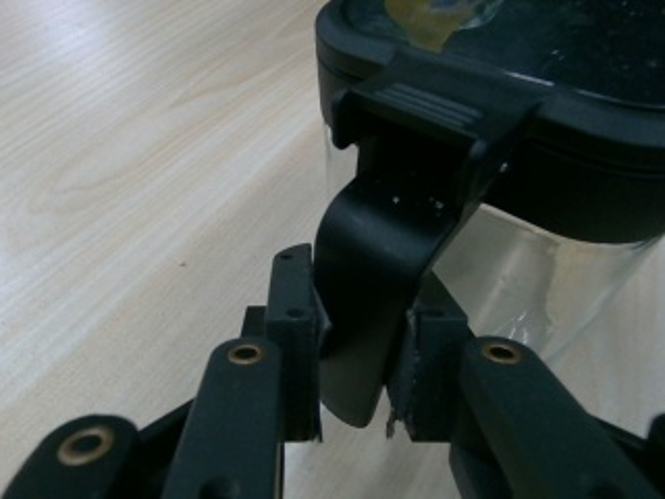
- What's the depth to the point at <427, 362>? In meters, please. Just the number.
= 0.073
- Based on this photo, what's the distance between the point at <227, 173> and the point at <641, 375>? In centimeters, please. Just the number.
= 16.0
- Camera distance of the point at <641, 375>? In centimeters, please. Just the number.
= 13.4
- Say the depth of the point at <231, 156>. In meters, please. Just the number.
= 0.196
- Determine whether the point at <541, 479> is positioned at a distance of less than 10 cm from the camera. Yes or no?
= Yes.
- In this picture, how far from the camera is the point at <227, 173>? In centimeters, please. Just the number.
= 18.9
